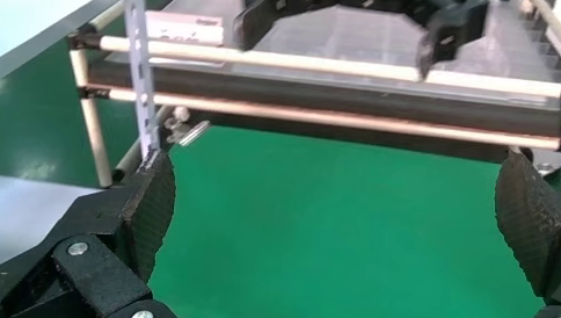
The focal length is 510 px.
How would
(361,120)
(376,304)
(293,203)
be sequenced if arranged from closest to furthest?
(376,304)
(293,203)
(361,120)

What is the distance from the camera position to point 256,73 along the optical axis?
107.3 cm

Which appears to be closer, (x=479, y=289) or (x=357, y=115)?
(x=479, y=289)

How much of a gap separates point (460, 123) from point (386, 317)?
511mm

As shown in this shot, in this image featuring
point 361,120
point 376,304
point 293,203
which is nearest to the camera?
point 376,304

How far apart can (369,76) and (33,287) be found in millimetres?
926

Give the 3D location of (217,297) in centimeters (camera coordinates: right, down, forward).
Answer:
(-7.0, 15.5, 57.7)

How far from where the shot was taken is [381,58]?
1131mm

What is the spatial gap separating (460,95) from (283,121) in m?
0.37

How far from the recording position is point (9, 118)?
7.631 ft

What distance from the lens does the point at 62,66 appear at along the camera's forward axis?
275.5cm

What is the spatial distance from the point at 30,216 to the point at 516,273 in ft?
2.46

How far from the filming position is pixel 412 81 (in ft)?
3.45

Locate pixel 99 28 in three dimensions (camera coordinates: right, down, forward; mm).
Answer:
(-390, -283, 1102)

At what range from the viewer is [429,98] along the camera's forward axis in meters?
0.99

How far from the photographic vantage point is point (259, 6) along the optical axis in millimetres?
284

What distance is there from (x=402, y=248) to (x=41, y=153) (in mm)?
1867

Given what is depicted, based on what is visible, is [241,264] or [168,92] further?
[168,92]

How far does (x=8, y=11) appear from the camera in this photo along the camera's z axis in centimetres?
52.5

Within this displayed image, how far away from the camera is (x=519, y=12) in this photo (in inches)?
53.92

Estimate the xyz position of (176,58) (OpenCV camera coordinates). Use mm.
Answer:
(-218, -214, 1078)

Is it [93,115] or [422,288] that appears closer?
[422,288]
